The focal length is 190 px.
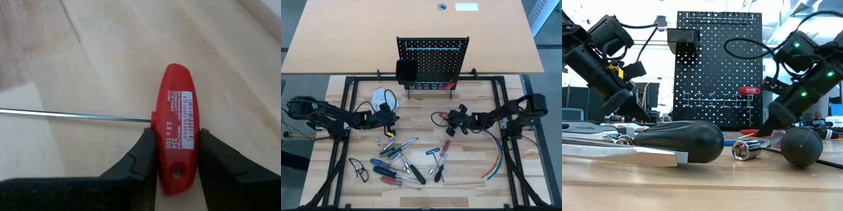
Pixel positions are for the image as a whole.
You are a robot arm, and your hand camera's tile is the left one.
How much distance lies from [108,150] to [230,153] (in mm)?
56

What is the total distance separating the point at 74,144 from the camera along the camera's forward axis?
3.75 inches

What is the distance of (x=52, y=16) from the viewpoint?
0.127m

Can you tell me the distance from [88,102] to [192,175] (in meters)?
0.064

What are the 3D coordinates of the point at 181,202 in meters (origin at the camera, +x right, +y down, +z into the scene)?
(0.019, 0.045, 0.086)

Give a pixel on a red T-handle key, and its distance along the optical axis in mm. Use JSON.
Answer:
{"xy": [175, 127], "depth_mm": 88}

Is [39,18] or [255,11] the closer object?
[39,18]

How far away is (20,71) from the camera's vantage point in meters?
0.109

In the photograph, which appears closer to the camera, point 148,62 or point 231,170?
point 231,170

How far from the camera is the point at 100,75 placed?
0.367 ft

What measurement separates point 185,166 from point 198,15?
11.2 cm

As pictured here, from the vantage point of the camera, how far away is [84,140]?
9.6cm

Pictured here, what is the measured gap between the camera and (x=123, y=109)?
104 millimetres

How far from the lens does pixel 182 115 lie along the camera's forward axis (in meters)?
0.091

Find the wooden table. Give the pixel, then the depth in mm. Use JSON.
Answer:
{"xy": [88, 53], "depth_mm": 117}

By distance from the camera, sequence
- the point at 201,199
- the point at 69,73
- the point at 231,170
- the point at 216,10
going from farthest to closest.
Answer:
the point at 216,10 > the point at 69,73 > the point at 201,199 > the point at 231,170

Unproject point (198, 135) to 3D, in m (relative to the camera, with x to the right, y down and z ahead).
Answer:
(0.029, 0.015, 0.093)

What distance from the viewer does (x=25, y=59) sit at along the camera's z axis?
0.113 metres
